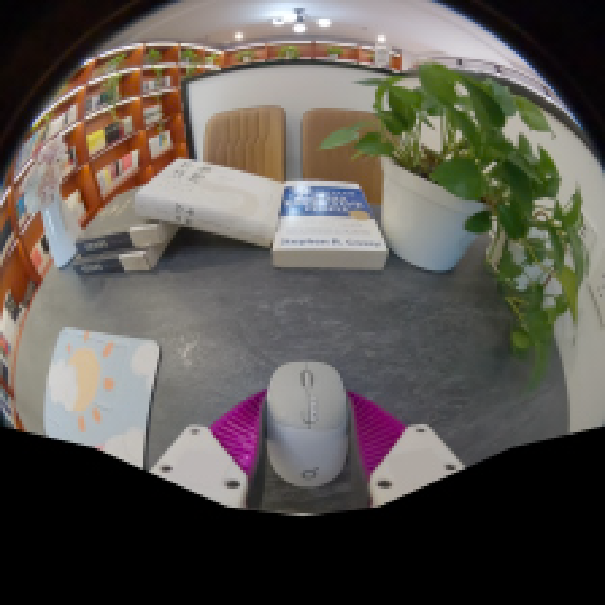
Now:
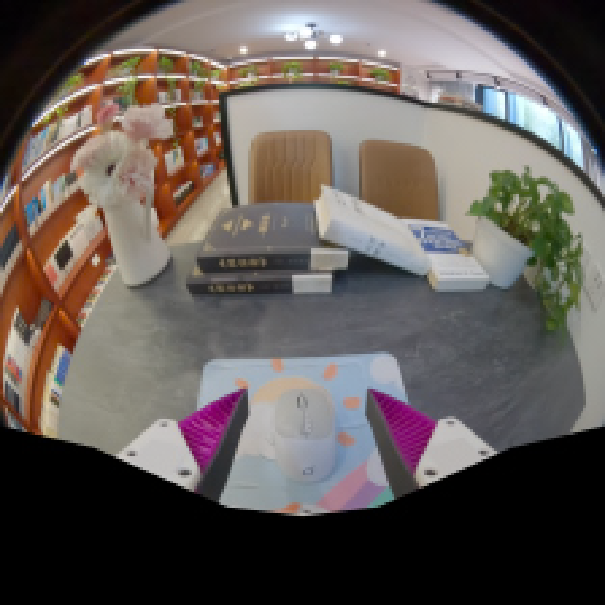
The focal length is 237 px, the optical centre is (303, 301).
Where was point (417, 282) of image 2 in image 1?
[257, 255]
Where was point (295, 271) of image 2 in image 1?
[125, 250]
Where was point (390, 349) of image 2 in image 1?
[160, 338]
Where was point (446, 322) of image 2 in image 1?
[263, 314]
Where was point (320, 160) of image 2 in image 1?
[273, 135]
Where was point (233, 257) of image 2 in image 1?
[90, 241]
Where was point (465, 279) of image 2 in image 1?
[331, 250]
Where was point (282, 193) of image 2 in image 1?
hidden
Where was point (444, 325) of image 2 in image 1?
[255, 317]
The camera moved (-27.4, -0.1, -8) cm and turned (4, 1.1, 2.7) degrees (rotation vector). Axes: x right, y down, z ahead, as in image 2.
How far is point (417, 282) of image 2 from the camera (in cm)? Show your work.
Match in image 1: (257, 255)
Lens distortion: too large to triangulate
Depth ≈ 38.9 cm
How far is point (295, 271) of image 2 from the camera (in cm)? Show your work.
Match in image 1: (125, 250)
Lens distortion: too large to triangulate
Depth ≈ 35.9 cm
